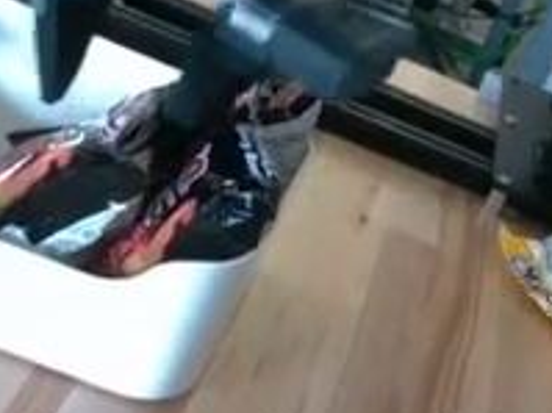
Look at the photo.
Figure out whether pixel (547, 386) or pixel (267, 4) is nearer the camera.

Pixel (267, 4)

Please tell me the depth of pixel (339, 225) as seen from the camera. Measure in m.

0.543 m

farther from camera: pixel (203, 209) than pixel (547, 142)? (yes/no)

No

Is the distance from the camera to pixel (506, 328) greater than the distance to pixel (117, 250)? (yes/no)

Yes

Compute the norm of the vector from pixel (339, 225) to pixel (203, 209). Measure in m.

0.186 m

Could you tell me how far apart pixel (117, 250) and pixel (506, 328) really are in m?

0.236 m

